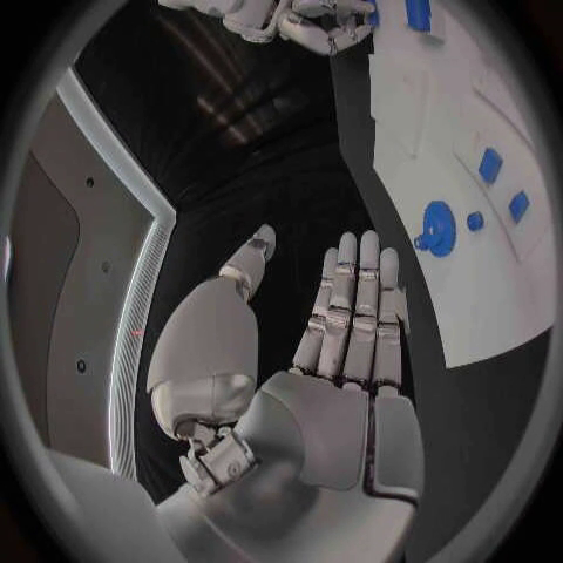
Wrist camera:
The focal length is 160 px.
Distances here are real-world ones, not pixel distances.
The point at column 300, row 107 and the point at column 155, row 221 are 1404 millimeters apart.
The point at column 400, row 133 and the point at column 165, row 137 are 1435 millimeters apart.
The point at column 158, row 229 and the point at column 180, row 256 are 382 millimeters apart.
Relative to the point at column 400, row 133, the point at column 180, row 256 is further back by 953 millimeters.
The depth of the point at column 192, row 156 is 987 millimeters.
